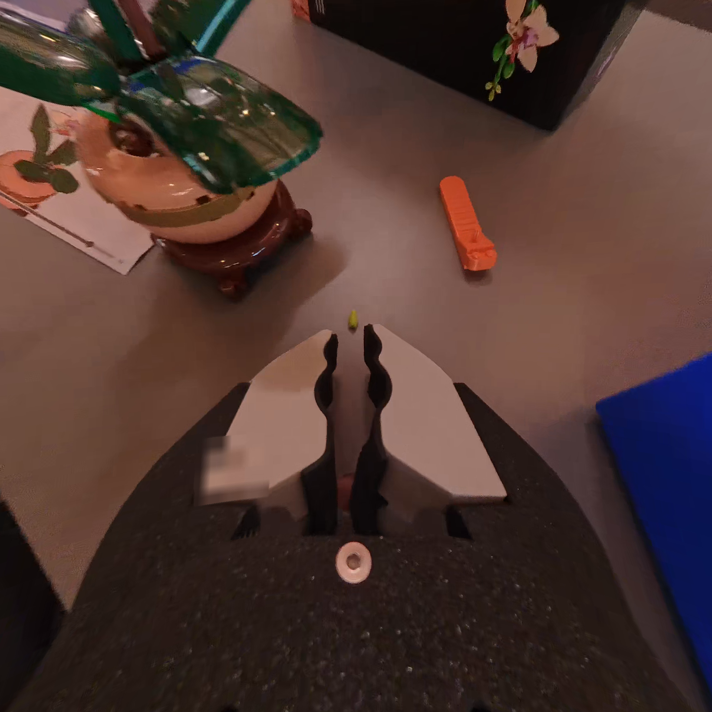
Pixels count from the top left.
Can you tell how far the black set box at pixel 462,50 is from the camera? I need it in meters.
That's 0.208m.
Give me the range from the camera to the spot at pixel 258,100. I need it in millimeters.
About 69mm.
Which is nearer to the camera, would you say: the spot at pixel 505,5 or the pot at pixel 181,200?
The pot at pixel 181,200 is the nearer one.
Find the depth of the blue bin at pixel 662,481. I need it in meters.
That's 0.108m.
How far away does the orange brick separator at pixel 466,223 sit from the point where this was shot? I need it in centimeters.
The depth is 18.1cm.
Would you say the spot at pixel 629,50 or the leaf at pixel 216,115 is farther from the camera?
That would be the spot at pixel 629,50.
